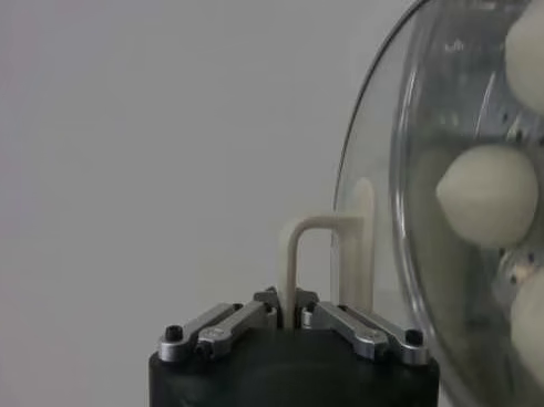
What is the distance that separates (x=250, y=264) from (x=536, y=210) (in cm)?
31.1

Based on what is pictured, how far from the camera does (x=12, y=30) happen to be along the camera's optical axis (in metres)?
0.462

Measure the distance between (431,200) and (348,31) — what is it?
268 mm

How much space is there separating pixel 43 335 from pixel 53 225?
144 millimetres

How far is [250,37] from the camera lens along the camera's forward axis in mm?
460

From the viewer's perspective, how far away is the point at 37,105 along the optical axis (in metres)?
0.465

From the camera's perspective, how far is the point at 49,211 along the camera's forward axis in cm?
46.6

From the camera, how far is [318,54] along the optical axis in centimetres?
46.1

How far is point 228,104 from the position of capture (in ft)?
1.518

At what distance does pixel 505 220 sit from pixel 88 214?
1.481 feet

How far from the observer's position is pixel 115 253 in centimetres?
46.5

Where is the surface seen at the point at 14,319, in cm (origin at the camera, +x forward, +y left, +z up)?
(46.6, 33.4, -15.0)

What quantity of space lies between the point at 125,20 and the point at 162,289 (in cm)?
34.6

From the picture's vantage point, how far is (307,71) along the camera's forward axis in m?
0.461

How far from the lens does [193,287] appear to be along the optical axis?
464mm

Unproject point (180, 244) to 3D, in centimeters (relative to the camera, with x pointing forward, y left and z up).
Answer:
(46.4, 11.7, -5.3)

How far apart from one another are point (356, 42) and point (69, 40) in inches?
14.43

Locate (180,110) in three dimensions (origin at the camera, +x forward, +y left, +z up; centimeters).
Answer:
(46.3, 11.7, 11.9)
